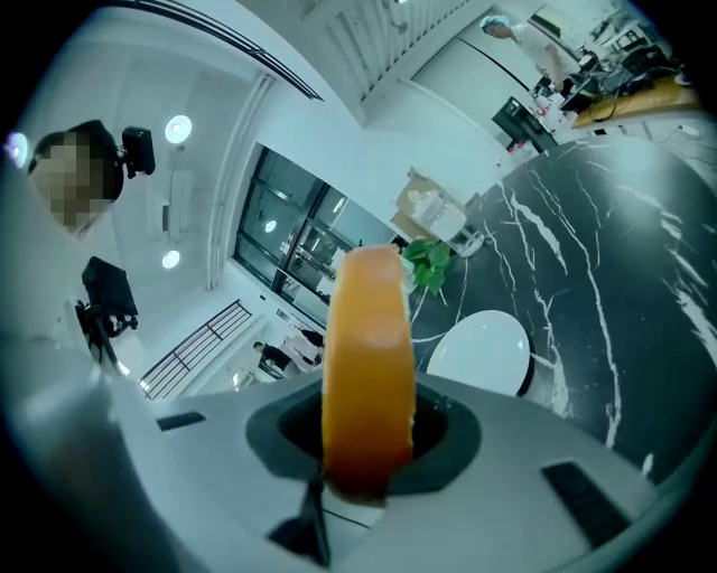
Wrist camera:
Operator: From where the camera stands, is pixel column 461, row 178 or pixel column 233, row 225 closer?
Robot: pixel column 461, row 178
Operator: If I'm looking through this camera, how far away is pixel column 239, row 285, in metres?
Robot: 4.82
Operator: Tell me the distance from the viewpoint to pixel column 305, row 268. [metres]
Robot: 4.27
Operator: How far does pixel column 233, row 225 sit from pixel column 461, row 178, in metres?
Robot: 5.54
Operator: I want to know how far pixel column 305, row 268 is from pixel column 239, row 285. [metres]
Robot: 2.66
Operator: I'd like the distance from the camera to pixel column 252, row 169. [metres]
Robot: 3.28
